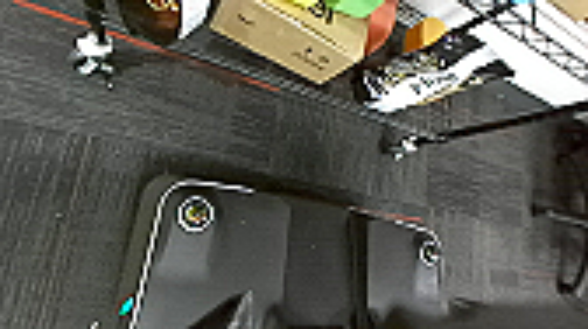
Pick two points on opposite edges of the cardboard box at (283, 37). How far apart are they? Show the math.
Real size: about 27.9 cm
Edge pixels: (215, 21), (362, 56)
Size in pixels = sqrt((362 - 215)^2 + (56 - 21)^2) = 151 px
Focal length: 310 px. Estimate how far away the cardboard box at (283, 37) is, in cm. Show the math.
Depth = focal length * real size / size in pixels = 310 * 27.9 / 151 = 57.3 cm
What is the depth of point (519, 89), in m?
1.387
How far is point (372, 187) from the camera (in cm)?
104.5
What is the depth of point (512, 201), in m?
1.400
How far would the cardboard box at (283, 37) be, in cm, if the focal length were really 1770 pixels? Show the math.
Depth = focal length * real size / size in pixels = 1770 * 27.9 / 151 = 327.0 cm
